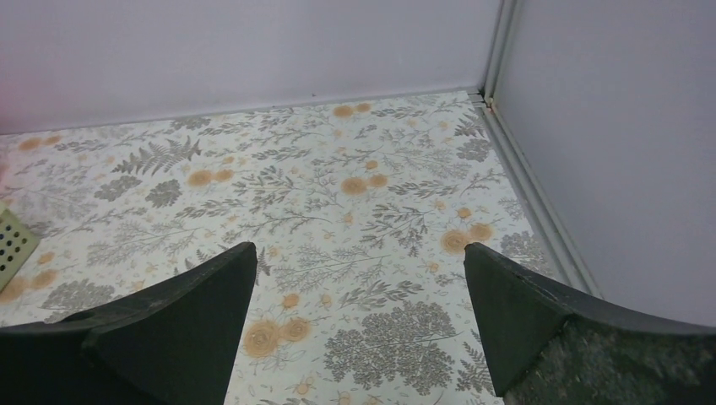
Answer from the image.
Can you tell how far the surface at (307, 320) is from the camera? 0.445 m
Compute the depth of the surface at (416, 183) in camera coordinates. 0.582 m
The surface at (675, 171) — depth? 0.352 m
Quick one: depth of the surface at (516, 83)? 0.649 m
